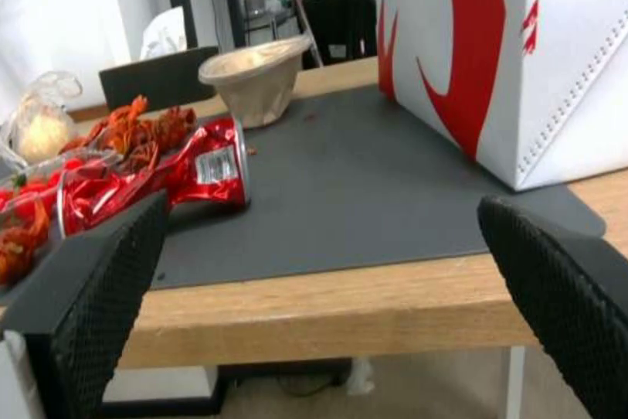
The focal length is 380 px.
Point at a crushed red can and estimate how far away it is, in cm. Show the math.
Location: (208, 171)
Edges: (58, 192), (246, 159)
Apparent span = √((246 - 58)² + (192 - 159)²) = 191 px
Real span ≈ 13.7 cm
Depth = focal length × real span / apparent span = 380 × 13.7 / 191 = 27.3 cm
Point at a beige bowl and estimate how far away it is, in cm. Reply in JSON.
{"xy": [254, 78], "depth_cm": 45.9}
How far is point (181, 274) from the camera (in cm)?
25.2
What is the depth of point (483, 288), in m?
0.184
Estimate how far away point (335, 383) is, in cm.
119.2
